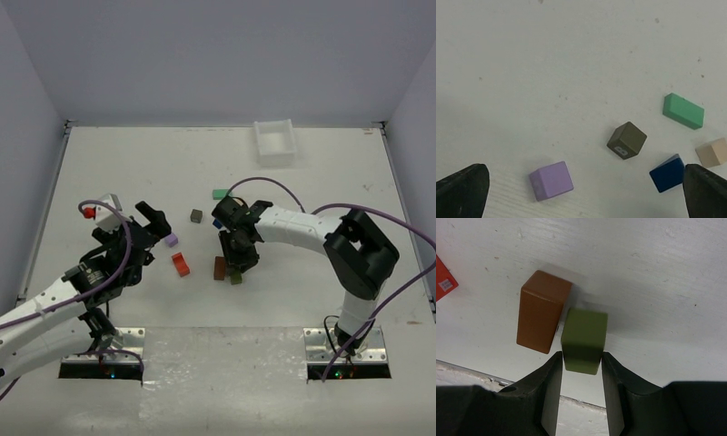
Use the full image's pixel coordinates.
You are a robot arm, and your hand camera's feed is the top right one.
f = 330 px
Is the blue block located at <668, 173> nearer the camera than the purple cube located at <551, 180> is? nope
Where along the depth axis is the beige cube located at <714, 152>, counting from the camera? Roughly 40.9cm.
how far apart the green bar located at <684, 111> and the purple cube located at <551, 180> My estimate is 21.6cm.
Can you tell how far the green bar located at <684, 111> is from the camera? The green bar located at <684, 111> sits about 42.8cm away.
Can you estimate how far the beige cube located at <714, 152> is from the dark olive-grey cube located at <626, 140>? 13.5cm or so.
